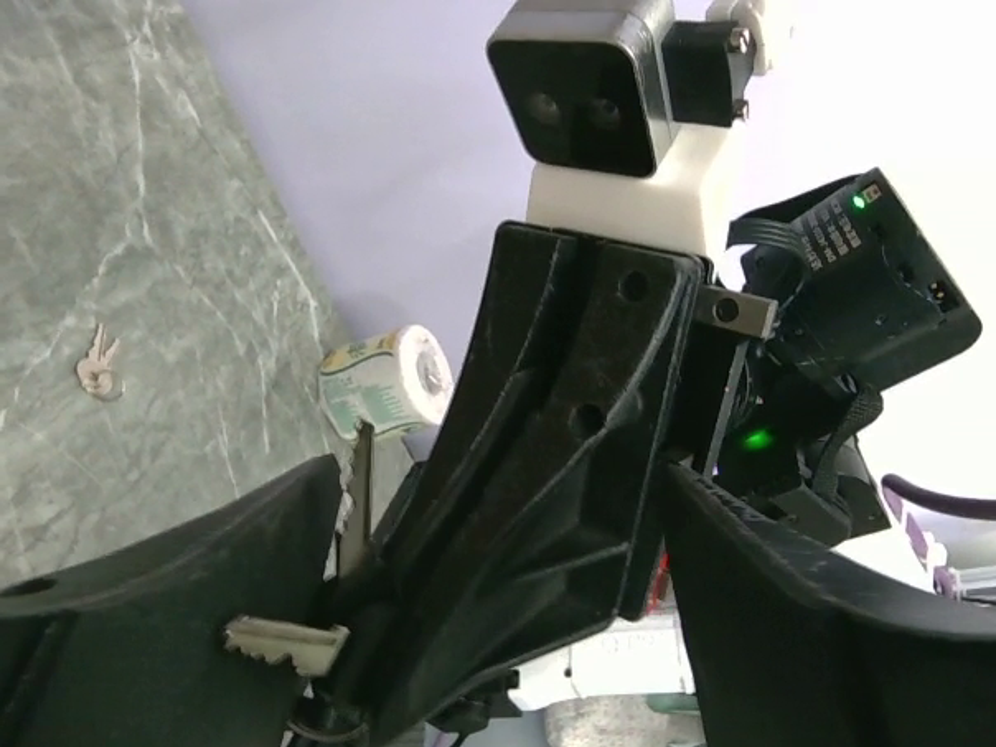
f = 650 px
Along the tool axis, the paper roll located at x=389, y=380 sits beyond the tool tip by 30 cm.
In the left-right direction, the key located at x=272, y=642 is displaced from the claw by 4 cm left.
The horizontal offset in the image from the tool tip to the paper roll located at x=389, y=380 is 12 cm left.
The distance from the camera to the key located at x=272, y=642 is 11 cm.
